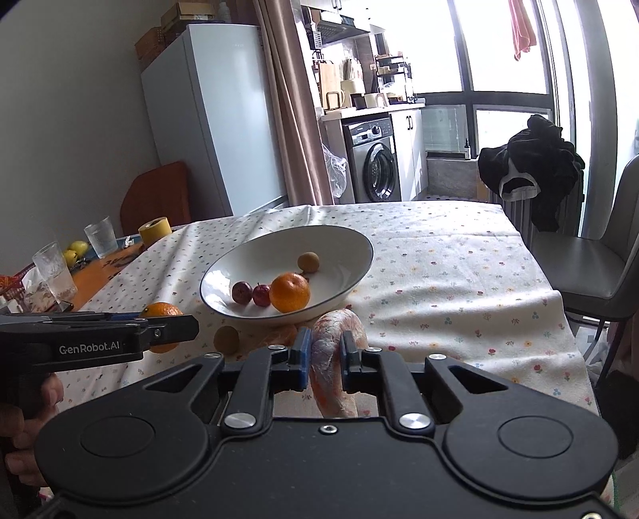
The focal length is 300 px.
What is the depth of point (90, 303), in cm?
42.3
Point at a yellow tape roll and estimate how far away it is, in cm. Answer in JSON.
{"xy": [158, 228], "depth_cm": 62.7}
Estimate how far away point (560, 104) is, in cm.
154.3
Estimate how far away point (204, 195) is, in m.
1.195
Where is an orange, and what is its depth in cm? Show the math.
Location: (289, 292)
Opposite edges: (269, 296), (309, 288)
Span in the image = √((309 − 269)² + (296 − 288)²) = 41 px
Actual span ≈ 4.1 cm
Depth = focal length × actual span ÷ span in the image = 300 × 4.1 ÷ 41 = 30.0 cm
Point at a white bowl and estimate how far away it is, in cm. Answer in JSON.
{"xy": [344, 251], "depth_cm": 37.8}
